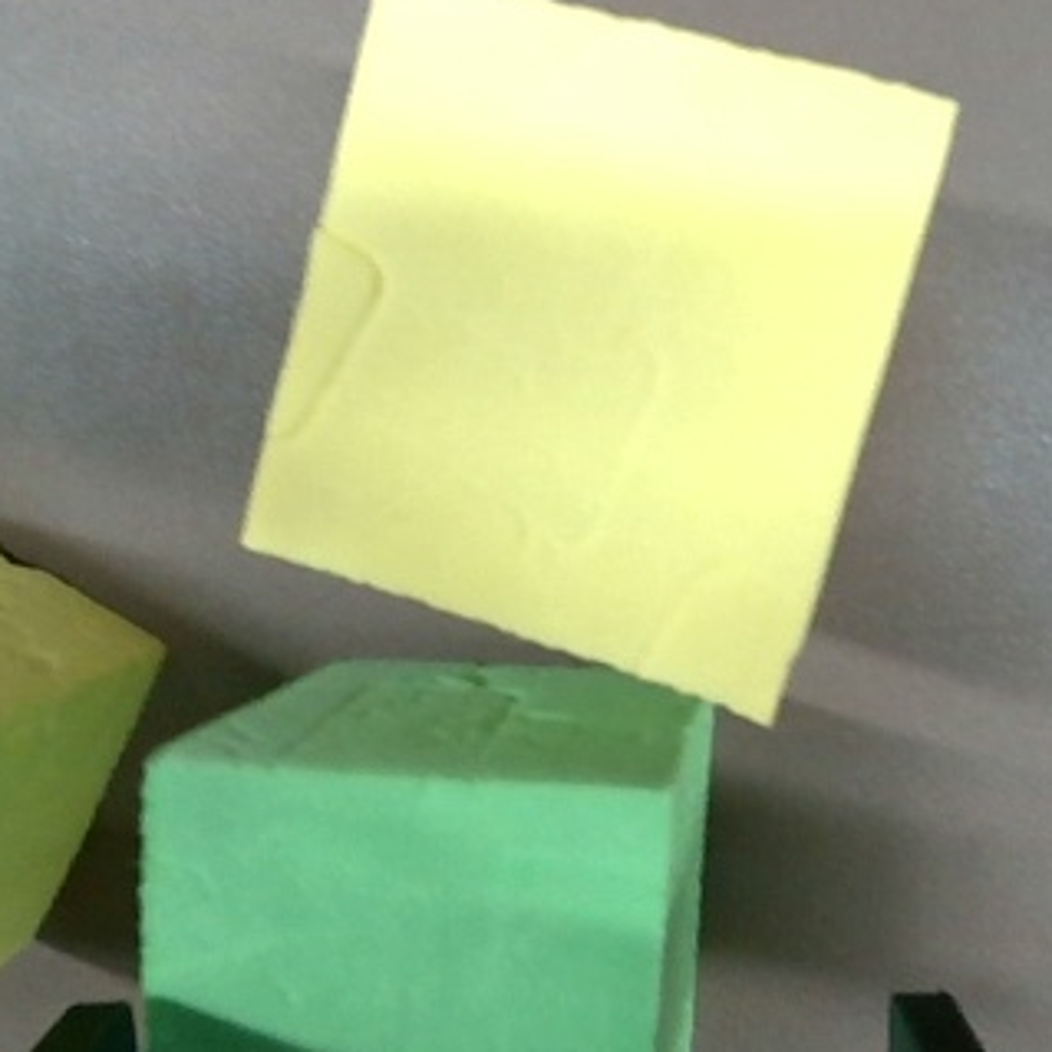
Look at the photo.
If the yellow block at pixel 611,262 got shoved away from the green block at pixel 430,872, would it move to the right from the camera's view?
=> yes
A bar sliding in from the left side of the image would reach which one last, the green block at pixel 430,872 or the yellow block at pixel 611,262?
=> the yellow block
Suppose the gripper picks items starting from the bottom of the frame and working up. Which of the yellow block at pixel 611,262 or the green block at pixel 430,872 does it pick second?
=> the yellow block
